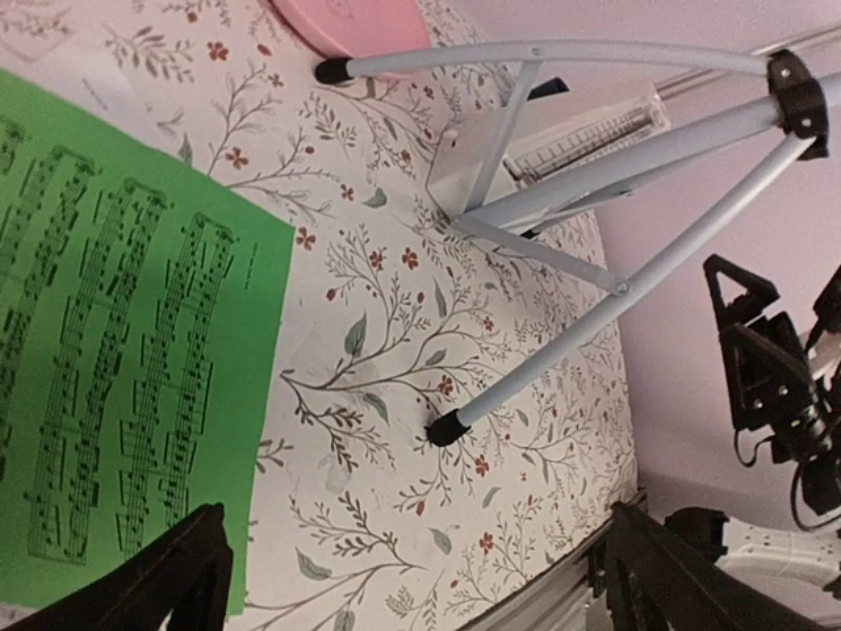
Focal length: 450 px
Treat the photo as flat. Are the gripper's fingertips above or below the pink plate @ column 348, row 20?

below

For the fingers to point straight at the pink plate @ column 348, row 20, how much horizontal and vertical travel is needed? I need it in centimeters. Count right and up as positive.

[-6.1, +17.2]

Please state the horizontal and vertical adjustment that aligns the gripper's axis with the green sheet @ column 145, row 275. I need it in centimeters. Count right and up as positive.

[-12.2, +2.5]

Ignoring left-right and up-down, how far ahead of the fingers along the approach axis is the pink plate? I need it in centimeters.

34.6

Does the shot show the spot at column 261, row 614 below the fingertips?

yes

